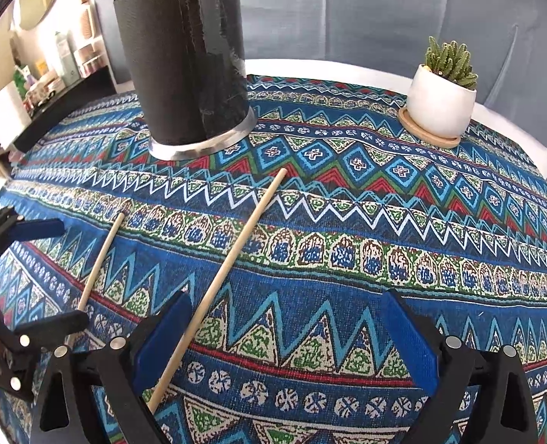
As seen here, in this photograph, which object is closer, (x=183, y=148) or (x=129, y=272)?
(x=129, y=272)

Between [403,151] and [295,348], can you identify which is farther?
[403,151]

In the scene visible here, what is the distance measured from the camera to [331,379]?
8.9 cm

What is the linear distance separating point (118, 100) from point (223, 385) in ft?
1.671

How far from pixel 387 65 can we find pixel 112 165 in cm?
45.0

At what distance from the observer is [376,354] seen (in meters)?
0.094

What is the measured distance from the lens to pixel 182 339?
0.103 metres

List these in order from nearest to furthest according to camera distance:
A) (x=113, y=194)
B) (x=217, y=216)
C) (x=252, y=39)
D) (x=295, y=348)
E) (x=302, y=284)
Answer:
(x=295, y=348)
(x=302, y=284)
(x=217, y=216)
(x=113, y=194)
(x=252, y=39)

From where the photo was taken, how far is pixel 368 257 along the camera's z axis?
0.127 metres

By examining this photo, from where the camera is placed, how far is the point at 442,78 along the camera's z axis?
15.0 cm

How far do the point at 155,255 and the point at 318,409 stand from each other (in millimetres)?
126

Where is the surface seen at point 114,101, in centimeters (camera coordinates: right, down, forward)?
(-33.2, -25.2, 35.9)

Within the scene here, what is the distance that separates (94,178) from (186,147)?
0.376ft

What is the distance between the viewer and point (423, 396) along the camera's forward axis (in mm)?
75

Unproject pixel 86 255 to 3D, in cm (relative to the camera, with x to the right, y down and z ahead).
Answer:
(-14.3, 2.4, 13.7)

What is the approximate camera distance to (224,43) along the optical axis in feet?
0.463

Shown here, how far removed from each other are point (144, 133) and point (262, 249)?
215 mm

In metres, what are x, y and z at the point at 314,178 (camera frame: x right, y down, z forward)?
(0.030, -0.031, 0.168)

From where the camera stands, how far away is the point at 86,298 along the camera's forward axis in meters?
0.115

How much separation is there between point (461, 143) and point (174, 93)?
1.009ft

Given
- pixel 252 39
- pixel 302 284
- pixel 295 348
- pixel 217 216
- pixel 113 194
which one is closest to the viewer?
pixel 295 348

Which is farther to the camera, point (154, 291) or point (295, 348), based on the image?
point (154, 291)

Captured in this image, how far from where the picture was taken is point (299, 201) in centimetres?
15.5
